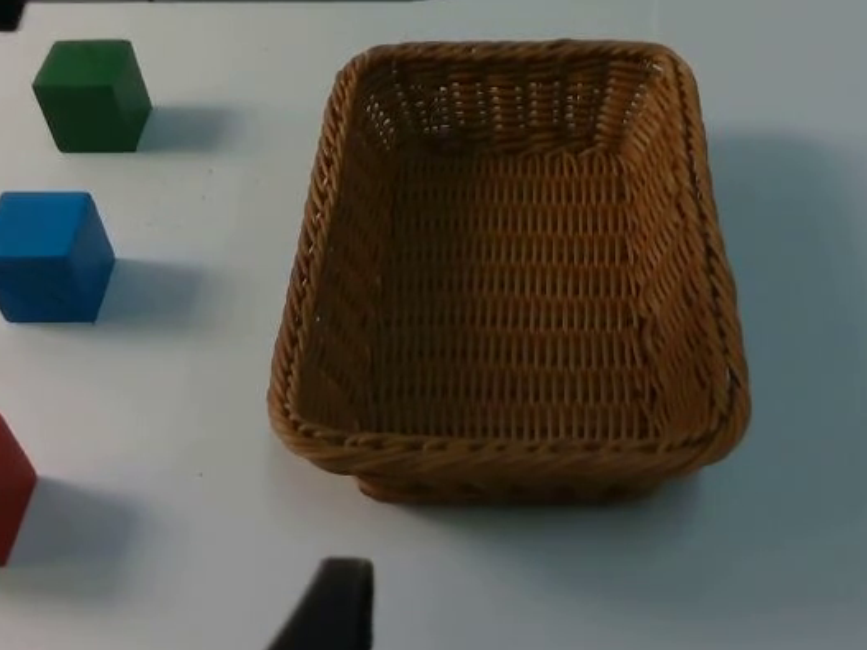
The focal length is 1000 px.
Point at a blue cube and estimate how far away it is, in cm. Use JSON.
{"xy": [45, 252], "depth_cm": 50.7}
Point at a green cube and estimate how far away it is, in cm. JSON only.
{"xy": [89, 88], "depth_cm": 60.5}
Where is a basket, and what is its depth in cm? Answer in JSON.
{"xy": [509, 325], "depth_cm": 51.7}
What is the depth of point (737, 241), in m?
0.554
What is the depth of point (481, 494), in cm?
44.0
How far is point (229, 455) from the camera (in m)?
0.478
